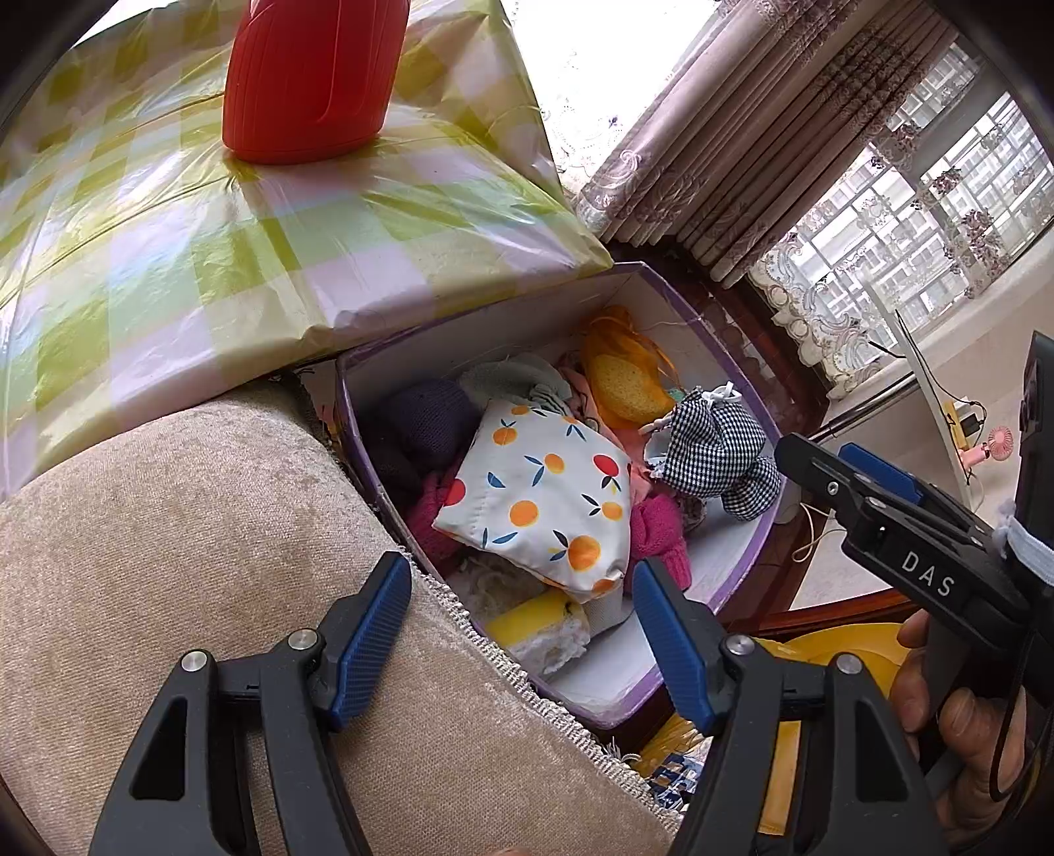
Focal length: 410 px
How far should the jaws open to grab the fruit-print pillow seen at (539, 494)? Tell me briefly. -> 4.2 inches or so.
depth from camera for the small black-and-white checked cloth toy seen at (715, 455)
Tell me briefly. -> 11.2 inches.
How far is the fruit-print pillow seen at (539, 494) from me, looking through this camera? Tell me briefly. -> The depth is 8.9 inches.
